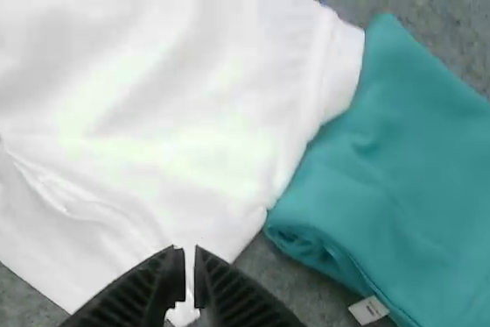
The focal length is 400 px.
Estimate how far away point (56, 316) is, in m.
0.211
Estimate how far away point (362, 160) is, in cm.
22.1
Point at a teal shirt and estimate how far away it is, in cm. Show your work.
Pixel: (390, 158)
Opposite edges: (359, 293), (484, 98)
Apparent size = √((484 - 359)² + (293 - 98)²) = 232 px
Real size ≈ 14.3 cm
Distance from the camera = focal length × real size / apparent size = 400 × 14.3 / 232 = 24.7 cm
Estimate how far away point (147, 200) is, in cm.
21.7
